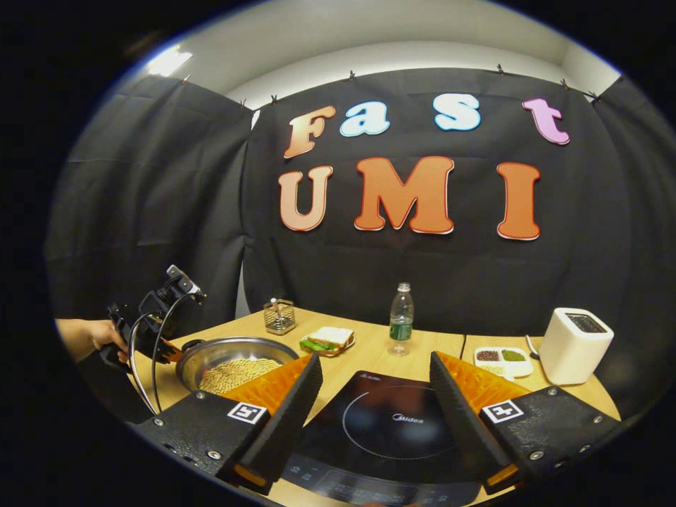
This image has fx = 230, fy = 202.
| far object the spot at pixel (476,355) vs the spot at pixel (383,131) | the spot at pixel (383,131) |
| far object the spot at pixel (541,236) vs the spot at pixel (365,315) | the spot at pixel (365,315) |
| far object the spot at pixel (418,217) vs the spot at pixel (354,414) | the spot at pixel (418,217) |
